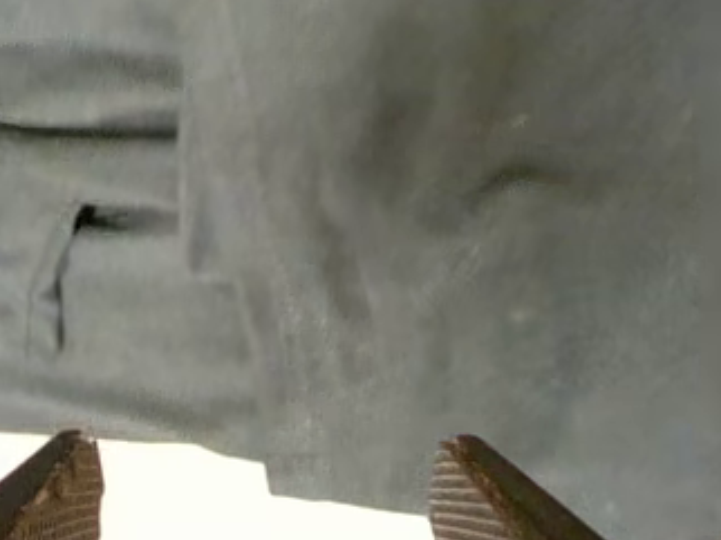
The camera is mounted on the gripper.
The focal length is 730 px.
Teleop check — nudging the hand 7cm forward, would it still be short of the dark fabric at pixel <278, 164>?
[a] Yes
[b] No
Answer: [a]
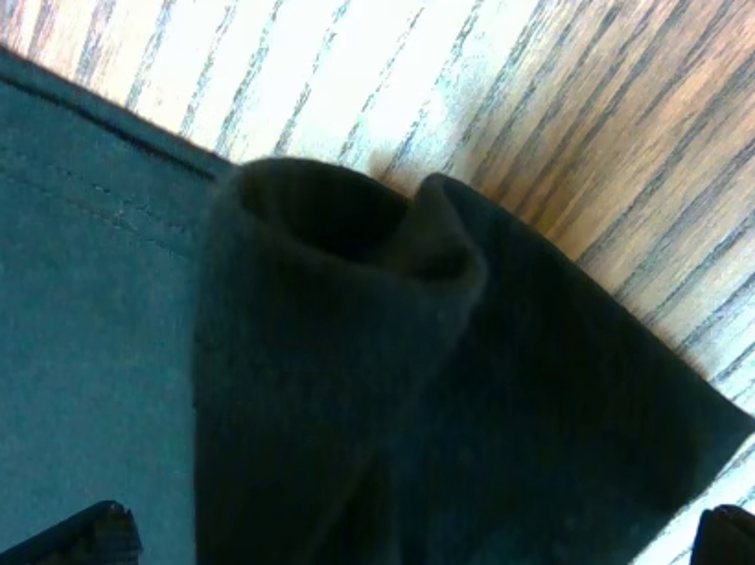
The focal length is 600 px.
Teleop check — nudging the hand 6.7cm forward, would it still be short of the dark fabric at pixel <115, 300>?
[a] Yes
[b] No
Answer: [b]
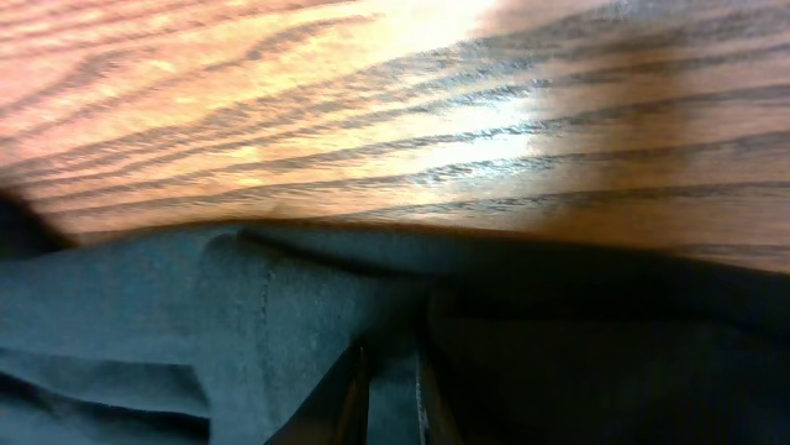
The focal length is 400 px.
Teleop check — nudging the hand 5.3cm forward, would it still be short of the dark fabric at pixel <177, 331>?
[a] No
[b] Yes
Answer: [a]
